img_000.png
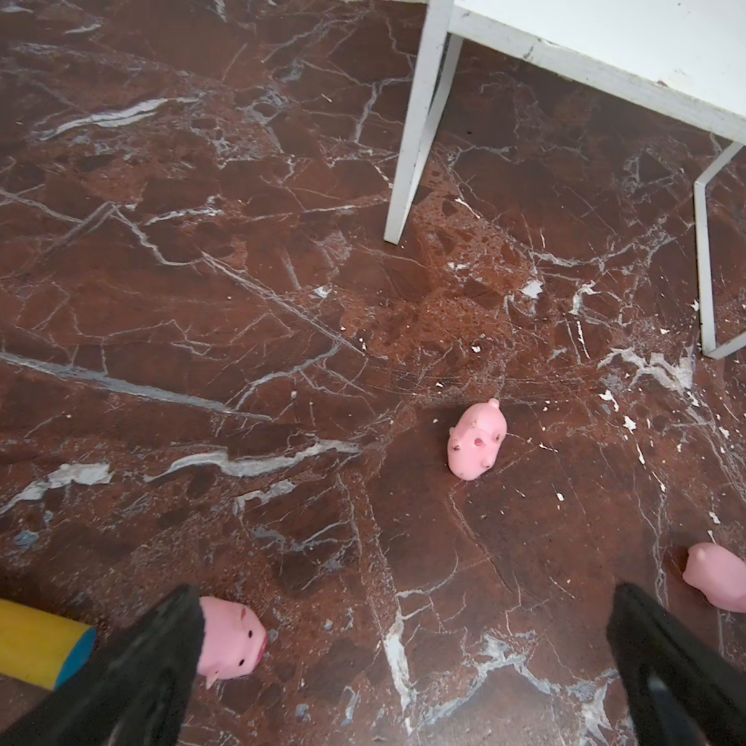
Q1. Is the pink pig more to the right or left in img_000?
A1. Right.

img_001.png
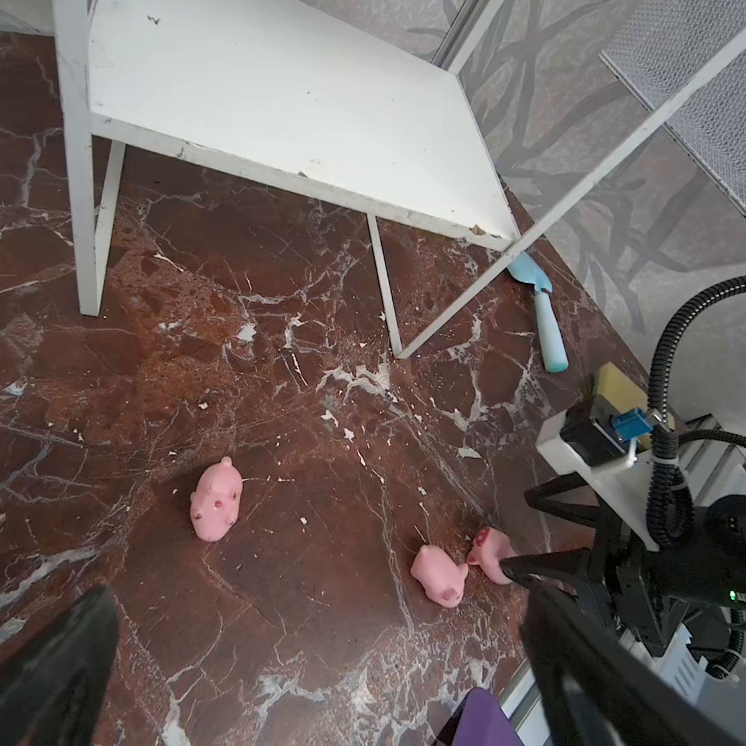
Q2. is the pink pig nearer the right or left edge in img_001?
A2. Left.

